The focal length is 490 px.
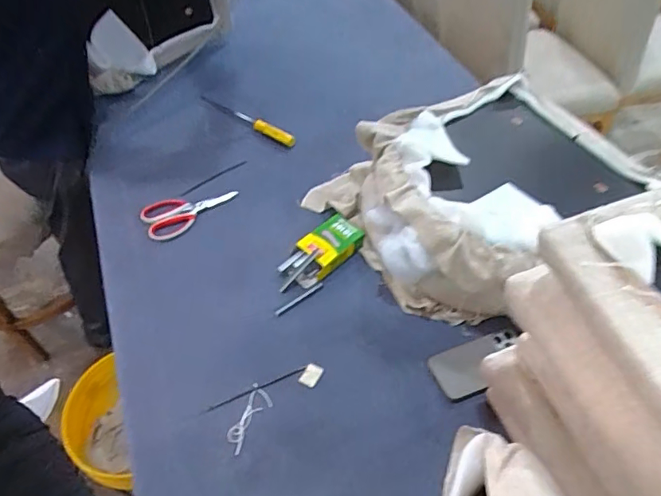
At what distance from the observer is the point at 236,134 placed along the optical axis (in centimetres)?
122.8

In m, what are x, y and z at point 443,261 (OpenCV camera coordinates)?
(0.181, 0.022, 0.779)

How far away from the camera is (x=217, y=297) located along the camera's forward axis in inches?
34.28

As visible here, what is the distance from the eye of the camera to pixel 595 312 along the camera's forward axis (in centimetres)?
43.1

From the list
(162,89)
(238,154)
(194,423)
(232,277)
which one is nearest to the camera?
(194,423)

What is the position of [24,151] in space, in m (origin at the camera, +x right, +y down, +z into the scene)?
(-0.662, -0.207, 1.059)

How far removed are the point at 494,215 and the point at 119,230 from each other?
0.706 meters

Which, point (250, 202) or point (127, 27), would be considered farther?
point (127, 27)

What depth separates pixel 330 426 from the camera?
73.2 centimetres

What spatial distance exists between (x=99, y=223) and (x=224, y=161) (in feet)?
1.016

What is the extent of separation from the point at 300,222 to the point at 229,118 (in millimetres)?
409

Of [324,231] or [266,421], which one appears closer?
[266,421]

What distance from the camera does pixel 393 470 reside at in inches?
27.44

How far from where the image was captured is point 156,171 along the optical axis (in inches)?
42.70

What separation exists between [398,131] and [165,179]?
20.03 inches

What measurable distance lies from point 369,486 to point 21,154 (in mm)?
971

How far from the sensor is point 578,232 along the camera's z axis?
46.6cm

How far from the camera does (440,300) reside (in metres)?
0.831

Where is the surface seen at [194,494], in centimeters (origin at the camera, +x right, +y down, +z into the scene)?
(-18.8, 34.0, 67.8)

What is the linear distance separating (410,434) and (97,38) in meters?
1.077

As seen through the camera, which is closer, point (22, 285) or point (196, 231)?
point (196, 231)

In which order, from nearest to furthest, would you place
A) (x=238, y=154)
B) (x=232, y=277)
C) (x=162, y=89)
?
(x=232, y=277), (x=238, y=154), (x=162, y=89)

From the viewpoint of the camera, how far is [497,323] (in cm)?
82.9
